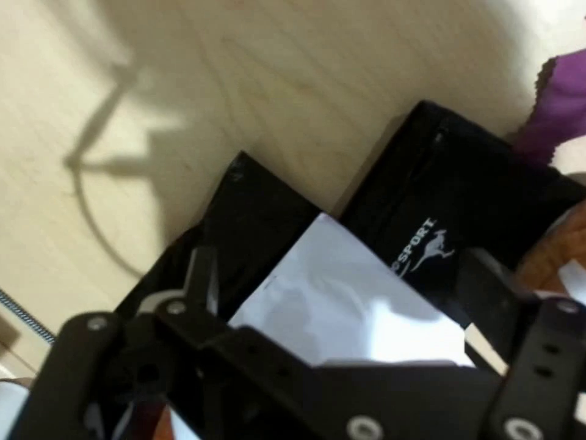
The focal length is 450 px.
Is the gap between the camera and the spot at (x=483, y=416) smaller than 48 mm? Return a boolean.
false
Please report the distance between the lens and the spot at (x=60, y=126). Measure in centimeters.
roughly 27.8 cm
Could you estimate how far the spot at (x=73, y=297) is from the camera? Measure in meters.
roughly 0.339 m
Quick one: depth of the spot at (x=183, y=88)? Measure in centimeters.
roughly 25.7 cm
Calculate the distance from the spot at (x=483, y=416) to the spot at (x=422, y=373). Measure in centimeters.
roughly 1.5 cm
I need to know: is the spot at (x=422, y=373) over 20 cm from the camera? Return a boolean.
false
